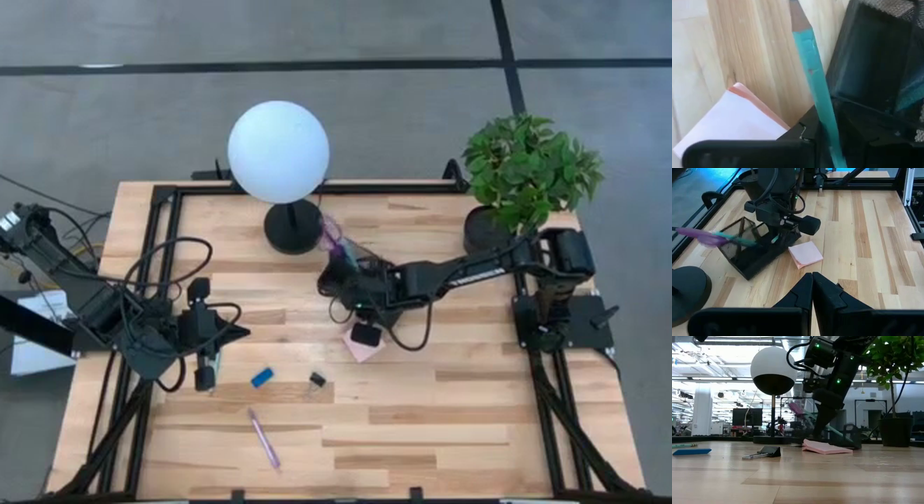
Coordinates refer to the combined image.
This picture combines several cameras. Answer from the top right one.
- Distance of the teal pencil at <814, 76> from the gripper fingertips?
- 5.0 cm.
